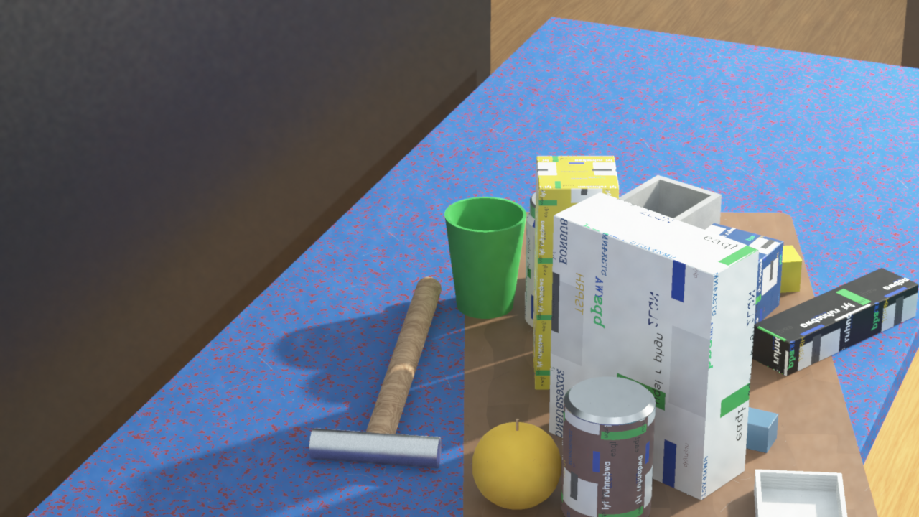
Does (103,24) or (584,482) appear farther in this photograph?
(103,24)

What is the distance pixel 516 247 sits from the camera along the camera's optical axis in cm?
216.3

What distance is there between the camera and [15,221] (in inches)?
76.92

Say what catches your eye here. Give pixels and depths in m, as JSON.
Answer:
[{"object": "hammer", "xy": [390, 401], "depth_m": 1.998}]

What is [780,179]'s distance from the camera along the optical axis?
2479 millimetres

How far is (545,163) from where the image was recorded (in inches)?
79.73

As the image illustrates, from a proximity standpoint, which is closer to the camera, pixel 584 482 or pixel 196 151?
pixel 584 482

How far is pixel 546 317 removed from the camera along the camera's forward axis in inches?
80.06

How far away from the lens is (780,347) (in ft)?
6.836

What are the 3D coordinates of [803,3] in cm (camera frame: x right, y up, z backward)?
(79.2, 58.6, -523.9)

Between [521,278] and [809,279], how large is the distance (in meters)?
0.286

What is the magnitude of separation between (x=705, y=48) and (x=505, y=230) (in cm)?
77.3

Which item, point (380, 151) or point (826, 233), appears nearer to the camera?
point (826, 233)

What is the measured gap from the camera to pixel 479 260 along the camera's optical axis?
215.3 cm

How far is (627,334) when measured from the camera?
6.212 feet

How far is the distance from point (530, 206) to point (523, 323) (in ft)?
0.417

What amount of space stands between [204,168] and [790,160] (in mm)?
670

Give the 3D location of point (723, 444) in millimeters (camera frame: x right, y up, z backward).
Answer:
(220, -155, -1900)
